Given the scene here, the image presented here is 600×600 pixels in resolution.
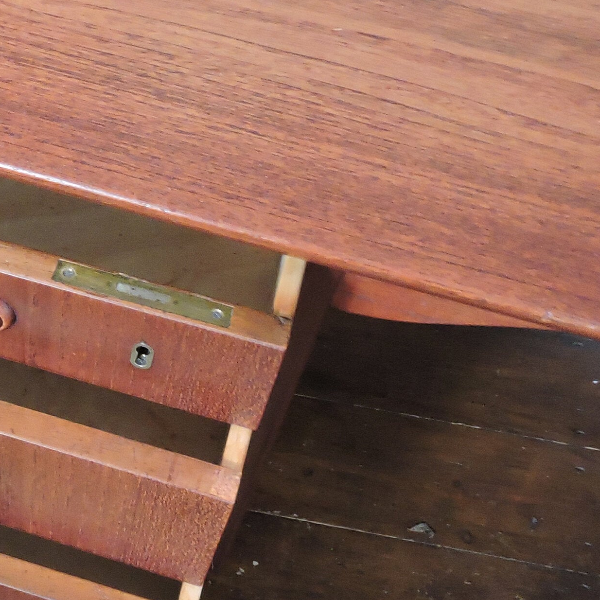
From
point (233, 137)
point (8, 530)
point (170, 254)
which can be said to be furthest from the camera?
point (8, 530)

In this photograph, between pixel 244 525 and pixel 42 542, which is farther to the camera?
pixel 244 525

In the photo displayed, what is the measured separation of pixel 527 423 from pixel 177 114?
3.03ft

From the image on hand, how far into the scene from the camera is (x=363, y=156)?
2.19 ft

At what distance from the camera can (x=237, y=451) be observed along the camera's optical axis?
76 cm

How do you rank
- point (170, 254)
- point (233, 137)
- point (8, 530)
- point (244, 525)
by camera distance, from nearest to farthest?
point (233, 137), point (170, 254), point (8, 530), point (244, 525)

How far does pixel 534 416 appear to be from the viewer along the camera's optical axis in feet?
4.85

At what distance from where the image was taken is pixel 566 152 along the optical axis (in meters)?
0.70

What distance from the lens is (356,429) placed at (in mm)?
1416

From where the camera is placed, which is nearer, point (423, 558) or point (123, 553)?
point (123, 553)

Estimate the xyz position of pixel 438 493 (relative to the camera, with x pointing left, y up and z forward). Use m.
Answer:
(-0.17, -0.23, 1.39)

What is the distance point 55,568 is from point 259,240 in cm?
44

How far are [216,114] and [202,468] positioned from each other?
24cm

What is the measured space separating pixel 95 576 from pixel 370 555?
47 centimetres

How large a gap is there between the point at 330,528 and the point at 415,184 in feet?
2.48

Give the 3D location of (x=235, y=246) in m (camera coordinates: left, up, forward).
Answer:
(0.05, 0.04, 0.83)

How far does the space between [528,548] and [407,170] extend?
2.72 feet

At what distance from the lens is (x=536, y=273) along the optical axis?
641 mm

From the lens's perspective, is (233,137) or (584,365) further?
(584,365)

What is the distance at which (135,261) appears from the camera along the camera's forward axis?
808 mm

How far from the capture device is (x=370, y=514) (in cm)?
136

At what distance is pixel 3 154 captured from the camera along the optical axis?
0.62 metres

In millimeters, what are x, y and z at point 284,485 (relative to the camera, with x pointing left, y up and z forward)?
(19, -219, 1360)
